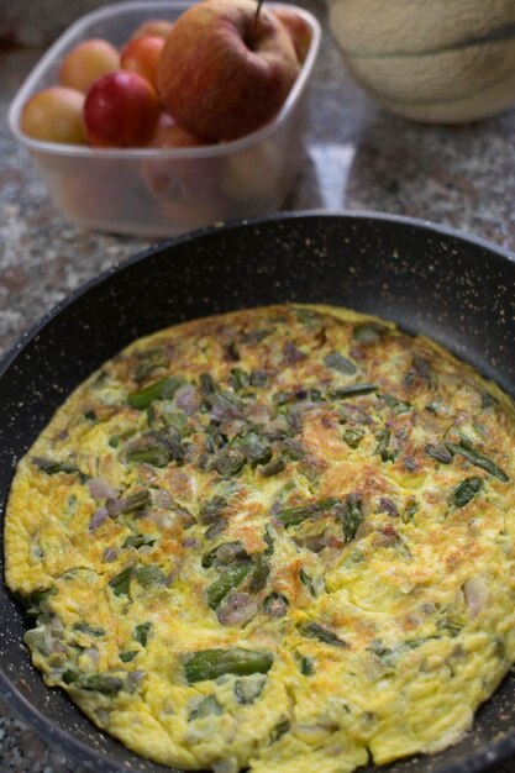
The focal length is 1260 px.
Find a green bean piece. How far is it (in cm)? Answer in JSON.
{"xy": [226, 663], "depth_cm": 52.4}
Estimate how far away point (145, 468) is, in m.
0.603
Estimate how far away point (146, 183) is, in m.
0.724
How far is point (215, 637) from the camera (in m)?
0.534
